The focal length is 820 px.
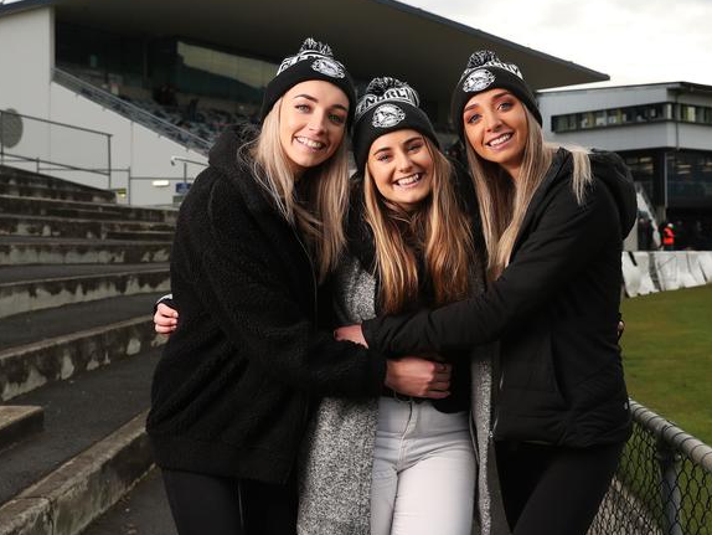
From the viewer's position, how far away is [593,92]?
58.3 meters

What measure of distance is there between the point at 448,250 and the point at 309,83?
0.65 metres

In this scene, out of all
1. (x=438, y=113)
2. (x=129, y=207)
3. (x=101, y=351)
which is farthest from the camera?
(x=438, y=113)

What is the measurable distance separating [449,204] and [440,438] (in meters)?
0.70

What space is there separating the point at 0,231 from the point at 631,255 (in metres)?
13.6

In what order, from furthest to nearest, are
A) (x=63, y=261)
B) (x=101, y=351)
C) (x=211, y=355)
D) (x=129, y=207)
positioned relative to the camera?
(x=129, y=207), (x=63, y=261), (x=101, y=351), (x=211, y=355)

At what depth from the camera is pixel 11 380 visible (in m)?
5.12

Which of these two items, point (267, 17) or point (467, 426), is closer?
point (467, 426)

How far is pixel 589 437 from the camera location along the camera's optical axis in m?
2.17

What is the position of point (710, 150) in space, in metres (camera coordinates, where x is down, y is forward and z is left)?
(-8.20, 56.88, -24.91)

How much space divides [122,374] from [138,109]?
67.4 ft

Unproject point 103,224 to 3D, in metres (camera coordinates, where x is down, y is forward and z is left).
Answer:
(-0.65, 12.39, 3.80)

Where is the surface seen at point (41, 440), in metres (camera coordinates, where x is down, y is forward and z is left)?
(0.92, 4.39, 1.68)

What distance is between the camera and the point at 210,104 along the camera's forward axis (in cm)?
3373

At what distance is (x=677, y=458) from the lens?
8.55ft

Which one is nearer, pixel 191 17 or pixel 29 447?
pixel 29 447

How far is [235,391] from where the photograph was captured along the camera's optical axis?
7.26 feet

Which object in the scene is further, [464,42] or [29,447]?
[464,42]

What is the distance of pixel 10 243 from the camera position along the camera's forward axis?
874cm

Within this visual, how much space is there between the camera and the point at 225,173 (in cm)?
228

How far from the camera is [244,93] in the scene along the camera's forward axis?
117 feet

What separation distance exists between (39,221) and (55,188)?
12.1 feet

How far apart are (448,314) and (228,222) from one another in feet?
2.12
